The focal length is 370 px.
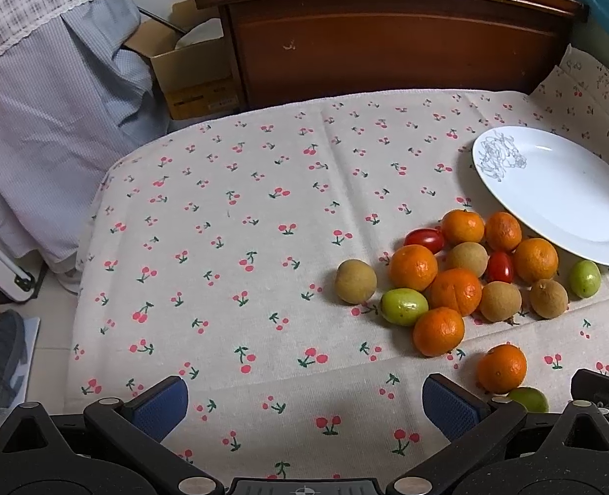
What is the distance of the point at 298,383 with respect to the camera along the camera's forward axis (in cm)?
20.6

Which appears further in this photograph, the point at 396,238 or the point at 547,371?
the point at 396,238

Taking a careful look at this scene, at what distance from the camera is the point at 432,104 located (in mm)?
405

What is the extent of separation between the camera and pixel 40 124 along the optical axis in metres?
0.436

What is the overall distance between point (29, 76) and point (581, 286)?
0.682m

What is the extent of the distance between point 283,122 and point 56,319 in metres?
0.648

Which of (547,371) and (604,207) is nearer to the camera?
(547,371)

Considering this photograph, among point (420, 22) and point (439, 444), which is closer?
point (439, 444)

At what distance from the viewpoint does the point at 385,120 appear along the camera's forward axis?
382mm

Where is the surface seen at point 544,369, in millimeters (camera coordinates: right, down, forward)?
(155, 74, 191)

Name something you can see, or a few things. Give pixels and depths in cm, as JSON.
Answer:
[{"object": "cherry-print cloth", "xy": [232, 246], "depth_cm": 28.4}, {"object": "dark wooden cabinet", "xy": [394, 39], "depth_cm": 38.9}]

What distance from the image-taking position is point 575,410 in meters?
0.073

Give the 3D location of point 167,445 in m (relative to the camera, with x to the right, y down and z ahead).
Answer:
(-0.082, 0.115, 0.183)

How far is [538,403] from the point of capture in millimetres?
156

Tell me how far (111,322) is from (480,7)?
51.2 centimetres

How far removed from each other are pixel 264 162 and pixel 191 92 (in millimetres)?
310

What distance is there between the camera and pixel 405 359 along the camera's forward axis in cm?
20.8

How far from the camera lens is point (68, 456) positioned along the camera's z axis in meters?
0.057
